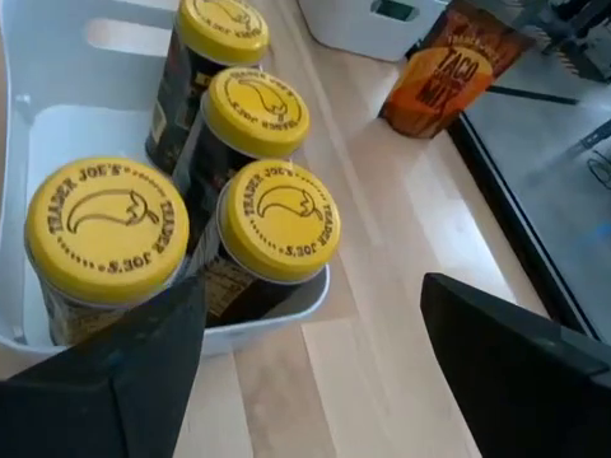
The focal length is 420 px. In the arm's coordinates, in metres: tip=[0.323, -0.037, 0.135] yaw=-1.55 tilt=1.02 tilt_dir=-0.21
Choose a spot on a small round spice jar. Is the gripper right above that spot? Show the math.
Small round spice jar: pixel (269, 241)
Going straight down, the gripper lands at: (200, 410)
Offset right in the picture ~ -0.002 m
Offset up in the picture ~ 0.034 m
Picture right, in the arm's axes = (cos(yaw), sin(yaw)) = (cos(-1.55), sin(-1.55)) = (0.021, -1.000)
Picture up, in the arm's axes = (-sin(yaw), cos(yaw)) = (1.000, 0.021)
Move = offset right * picture right + offset up * picture up = -0.002 * (0.021, -1.000) + 0.034 * (1.000, 0.021) = (0.034, 0.003) m
Target = tip + move = (0.323, -0.037) + (0.034, 0.003) = (0.357, -0.034) m
Distance to move = sqrt(0.034**2 + 0.003**2) = 0.034 m
Lined up (within 0.02 m)? 0.034 >= 0.02, so no
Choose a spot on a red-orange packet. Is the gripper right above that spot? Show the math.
Red-orange packet: pixel (472, 46)
Going straight down, the gripper lands at: (200, 410)
Offset right in the picture ~ 0.181 m
Offset up in the picture ~ 0.278 m
Picture right, in the arm's axes = (cos(yaw), sin(yaw)) = (cos(-1.55), sin(-1.55)) = (0.021, -1.000)
Picture up, in the arm's axes = (-sin(yaw), cos(yaw)) = (1.000, 0.021)
Move = offset right * picture right + offset up * picture up = 0.181 * (0.021, -1.000) + 0.278 * (1.000, 0.021) = (0.282, -0.175) m
Target = tip + move = (0.323, -0.037) + (0.282, -0.175) = (0.605, -0.212) m
Distance to move = sqrt(0.282**2 + (-0.175)**2) = 0.332 m
Lined up (within 0.02 m)? 0.332 >= 0.02, so no
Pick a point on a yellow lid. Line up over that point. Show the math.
Yellow lid: pixel (108, 218)
Going straight down, the gripper lands at: (200, 410)
Offset right in the picture ~ -0.056 m
Offset up in the picture ~ 0.029 m
Picture right, in the arm's axes = (cos(yaw), sin(yaw)) = (cos(-1.55), sin(-1.55)) = (0.021, -1.000)
Picture up, in the arm's axes = (-sin(yaw), cos(yaw)) = (1.000, 0.021)
Move = offset right * picture right + offset up * picture up = -0.056 * (0.021, -1.000) + 0.029 * (1.000, 0.021) = (0.028, 0.057) m
Target = tip + move = (0.323, -0.037) + (0.028, 0.057) = (0.351, 0.020) m
Distance to move = sqrt(0.028**2 + 0.057**2) = 0.064 m
Lined up before moving (within 0.02 m)? 0.064 >= 0.02, so no
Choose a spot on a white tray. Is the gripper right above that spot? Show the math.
White tray: pixel (83, 88)
Going straight down, the gripper lands at: (200, 410)
Offset right in the picture ~ -0.103 m
Offset up in the picture ~ 0.184 m
Picture right, in the arm's axes = (cos(yaw), sin(yaw)) = (cos(-1.55), sin(-1.55)) = (0.021, -1.000)
Picture up, in the arm's axes = (-sin(yaw), cos(yaw)) = (1.000, 0.021)
Move = offset right * picture right + offset up * picture up = -0.103 * (0.021, -1.000) + 0.184 * (1.000, 0.021) = (0.182, 0.107) m
Target = tip + move = (0.323, -0.037) + (0.182, 0.107) = (0.505, 0.070) m
Distance to move = sqrt(0.182**2 + 0.107**2) = 0.211 m
Lined up (within 0.02 m)? 0.211 >= 0.02, so no
